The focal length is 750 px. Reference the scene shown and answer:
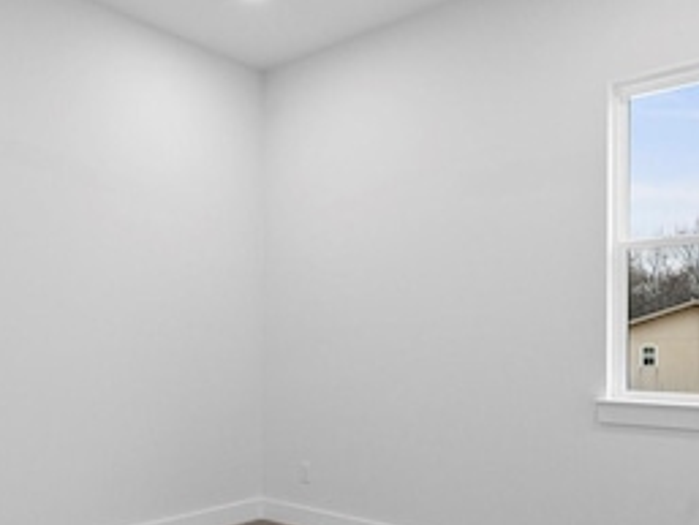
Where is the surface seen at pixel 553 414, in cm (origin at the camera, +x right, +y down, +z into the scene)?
(94, 74, 373)

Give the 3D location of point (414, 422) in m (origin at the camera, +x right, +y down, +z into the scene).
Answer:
(0.33, 0.90, 4.19)

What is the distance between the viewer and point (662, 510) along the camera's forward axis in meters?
3.41

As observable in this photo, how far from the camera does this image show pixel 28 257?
3572 millimetres

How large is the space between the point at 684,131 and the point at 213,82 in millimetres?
2608

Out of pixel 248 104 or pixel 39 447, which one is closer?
pixel 39 447

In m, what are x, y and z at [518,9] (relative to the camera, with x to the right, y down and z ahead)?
(0.79, -1.24, 4.06)

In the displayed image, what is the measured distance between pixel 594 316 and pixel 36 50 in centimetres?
302

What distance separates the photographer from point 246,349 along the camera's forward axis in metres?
4.81

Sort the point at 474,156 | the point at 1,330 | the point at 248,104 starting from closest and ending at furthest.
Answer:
the point at 1,330 < the point at 474,156 < the point at 248,104

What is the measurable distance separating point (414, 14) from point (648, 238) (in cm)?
177

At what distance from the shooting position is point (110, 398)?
12.8 feet

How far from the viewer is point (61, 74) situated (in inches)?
151

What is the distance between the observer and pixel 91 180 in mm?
3925

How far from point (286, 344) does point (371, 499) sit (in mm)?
1117

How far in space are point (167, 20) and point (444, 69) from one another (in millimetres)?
1575

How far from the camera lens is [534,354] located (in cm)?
382

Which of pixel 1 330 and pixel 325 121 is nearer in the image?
pixel 1 330

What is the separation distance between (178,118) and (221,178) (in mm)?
475

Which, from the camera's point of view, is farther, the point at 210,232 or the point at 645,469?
the point at 210,232

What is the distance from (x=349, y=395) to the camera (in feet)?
14.7

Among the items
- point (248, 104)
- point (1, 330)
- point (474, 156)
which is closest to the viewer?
point (1, 330)

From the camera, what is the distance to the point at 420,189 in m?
4.30
